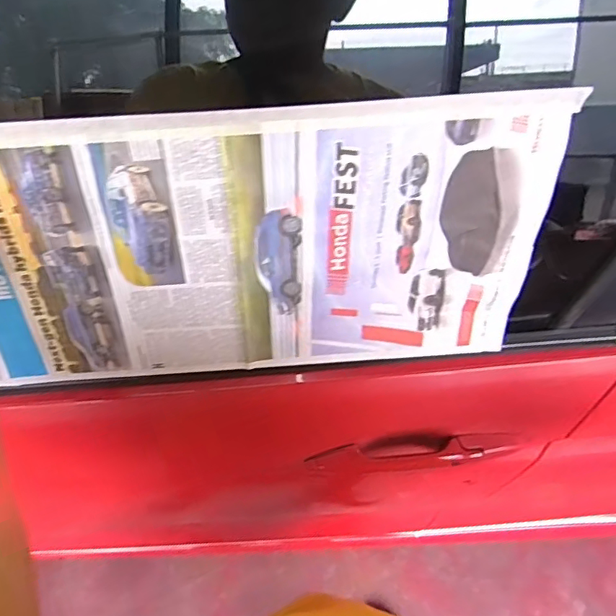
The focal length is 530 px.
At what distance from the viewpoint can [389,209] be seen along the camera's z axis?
45.3 centimetres

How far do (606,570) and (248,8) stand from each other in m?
1.53

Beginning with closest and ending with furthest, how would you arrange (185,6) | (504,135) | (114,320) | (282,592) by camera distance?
(504,135), (114,320), (282,592), (185,6)

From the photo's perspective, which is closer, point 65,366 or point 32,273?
point 32,273

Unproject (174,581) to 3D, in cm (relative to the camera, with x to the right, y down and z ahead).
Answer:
(-32.3, 66.2, 125.4)

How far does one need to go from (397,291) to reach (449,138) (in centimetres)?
14.9

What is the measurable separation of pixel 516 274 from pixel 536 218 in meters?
0.06

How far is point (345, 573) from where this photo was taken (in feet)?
4.37

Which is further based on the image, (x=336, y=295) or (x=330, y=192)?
(x=336, y=295)

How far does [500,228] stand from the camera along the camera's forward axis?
474 mm

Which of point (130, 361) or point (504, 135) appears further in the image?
point (130, 361)

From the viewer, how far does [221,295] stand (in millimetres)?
482

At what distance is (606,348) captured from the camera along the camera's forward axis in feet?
1.93

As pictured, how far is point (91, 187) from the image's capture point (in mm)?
401

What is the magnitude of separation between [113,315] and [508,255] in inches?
14.25

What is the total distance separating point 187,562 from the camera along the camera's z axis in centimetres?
127.3

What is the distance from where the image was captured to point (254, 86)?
816mm

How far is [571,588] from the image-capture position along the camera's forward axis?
139.5 cm

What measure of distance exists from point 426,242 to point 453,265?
0.04m

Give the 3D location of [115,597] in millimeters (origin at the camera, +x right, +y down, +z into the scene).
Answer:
(-455, 685, 1209)

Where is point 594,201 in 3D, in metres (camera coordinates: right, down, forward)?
(1.151, -0.432, 2.301)

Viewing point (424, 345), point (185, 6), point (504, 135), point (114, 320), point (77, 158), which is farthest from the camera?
point (185, 6)

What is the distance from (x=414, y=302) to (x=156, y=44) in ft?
5.90
